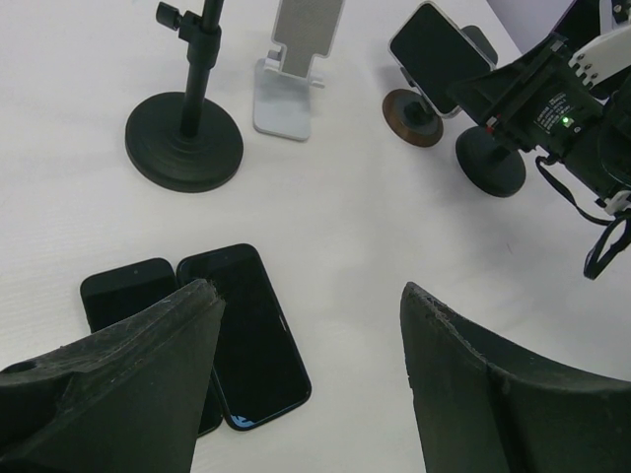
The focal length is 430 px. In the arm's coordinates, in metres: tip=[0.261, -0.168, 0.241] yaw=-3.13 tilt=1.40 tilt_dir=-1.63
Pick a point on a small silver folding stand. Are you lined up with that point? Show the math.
Small silver folding stand: pixel (285, 113)
Spot straight below the gripper: (207, 390)
Gap right in the image ≈ 0.046 m
Gap up in the image ≈ 0.303 m
Image right, in the arm's axes = (cos(yaw), sin(yaw)) = (cos(-3.13), sin(-3.13)) = (-1.000, -0.012)
Image up, in the arm's axes = (-sin(yaw), cos(yaw)) = (0.012, -1.000)
Move = gap right × image right + gap up × image up = 0.046 × (-1.000, -0.012) + 0.303 × (0.012, -1.000) = (-0.042, -0.304) m
Goal = tip + move = (0.261, -0.168) + (-0.042, -0.304) = (0.219, -0.472) m
Length of the move = √((-0.042)² + (-0.304)²) = 0.307 m
Lined up (within 0.02 m)? 0.307 ≥ 0.02, so no
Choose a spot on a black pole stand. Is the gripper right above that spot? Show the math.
Black pole stand: pixel (183, 140)
Spot straight below the gripper: (207, 390)
Gap right in the image ≈ -0.055 m
Gap up in the image ≈ 0.222 m
Image right, in the arm's axes = (cos(yaw), sin(yaw)) = (cos(-3.13), sin(-3.13)) = (-1.000, -0.012)
Image up, in the arm's axes = (-sin(yaw), cos(yaw)) = (0.012, -1.000)
Move = gap right × image right + gap up × image up = -0.055 × (-1.000, -0.012) + 0.222 × (0.012, -1.000) = (0.058, -0.221) m
Goal = tip + move = (0.261, -0.168) + (0.058, -0.221) = (0.319, -0.389) m
Length of the move = √(0.058² + (-0.221)²) = 0.228 m
Lined up (within 0.02 m)? 0.228 ≥ 0.02, so no
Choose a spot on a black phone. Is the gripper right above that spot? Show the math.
Black phone: pixel (439, 56)
Spot straight below the gripper: (207, 390)
Gap right in the image ≈ 0.198 m
Gap up in the image ≈ 0.364 m
Image right, in the arm's axes = (cos(yaw), sin(yaw)) = (cos(-3.13), sin(-3.13)) = (-1.000, -0.012)
Image up, in the arm's axes = (-sin(yaw), cos(yaw)) = (0.012, -1.000)
Move = gap right × image right + gap up × image up = 0.198 × (-1.000, -0.012) + 0.364 × (0.012, -1.000) = (-0.194, -0.366) m
Goal = tip + move = (0.261, -0.168) + (-0.194, -0.366) = (0.067, -0.534) m
Length of the move = √((-0.194)² + (-0.366)²) = 0.414 m
Lined up (within 0.02 m)? 0.414 ≥ 0.02, so no
